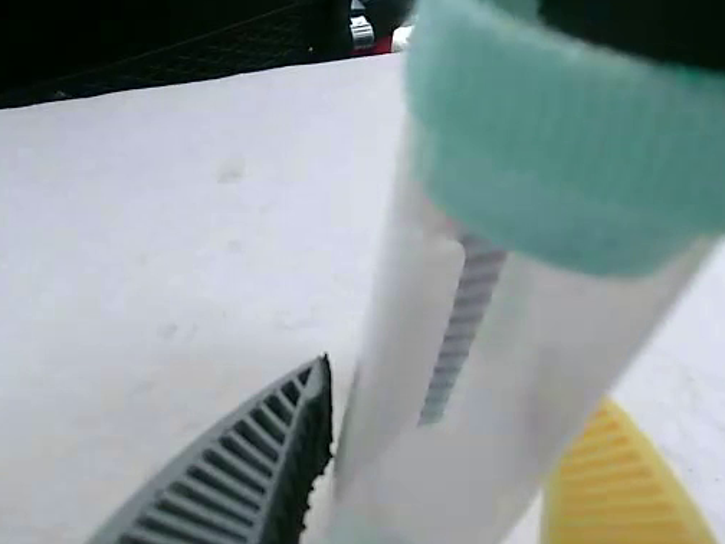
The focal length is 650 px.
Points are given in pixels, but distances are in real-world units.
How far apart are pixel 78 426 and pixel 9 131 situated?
225 millimetres

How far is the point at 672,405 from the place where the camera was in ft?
0.90

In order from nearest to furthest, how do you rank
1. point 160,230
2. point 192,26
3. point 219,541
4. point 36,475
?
1. point 219,541
2. point 36,475
3. point 160,230
4. point 192,26

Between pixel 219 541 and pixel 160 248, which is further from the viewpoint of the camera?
pixel 160 248

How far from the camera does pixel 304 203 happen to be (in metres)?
0.36

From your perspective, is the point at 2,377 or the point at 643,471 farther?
the point at 2,377

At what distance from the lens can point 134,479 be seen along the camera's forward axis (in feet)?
0.79

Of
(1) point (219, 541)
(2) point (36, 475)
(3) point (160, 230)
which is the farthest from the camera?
(3) point (160, 230)

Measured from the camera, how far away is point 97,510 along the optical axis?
9.09 inches

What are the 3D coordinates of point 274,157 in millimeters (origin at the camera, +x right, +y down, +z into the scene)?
(-53, -68, 388)

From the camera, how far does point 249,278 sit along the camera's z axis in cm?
31.5

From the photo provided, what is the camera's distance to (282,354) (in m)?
0.28

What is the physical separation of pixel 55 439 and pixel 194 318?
0.242 feet

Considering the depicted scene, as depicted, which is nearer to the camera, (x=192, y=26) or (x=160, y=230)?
(x=160, y=230)

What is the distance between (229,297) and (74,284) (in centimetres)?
7.4

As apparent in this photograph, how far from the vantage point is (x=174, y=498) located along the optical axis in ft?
0.25

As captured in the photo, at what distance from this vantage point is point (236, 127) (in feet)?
1.33

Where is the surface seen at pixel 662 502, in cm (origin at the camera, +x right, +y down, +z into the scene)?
(3.6, 2.8, 7.7)

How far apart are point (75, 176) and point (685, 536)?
363mm

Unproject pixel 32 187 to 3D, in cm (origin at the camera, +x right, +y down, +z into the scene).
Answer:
(-17.9, -4.6, 35.9)

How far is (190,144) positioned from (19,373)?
6.76 inches

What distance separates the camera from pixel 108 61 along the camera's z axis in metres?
0.58

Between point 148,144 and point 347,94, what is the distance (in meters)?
0.13
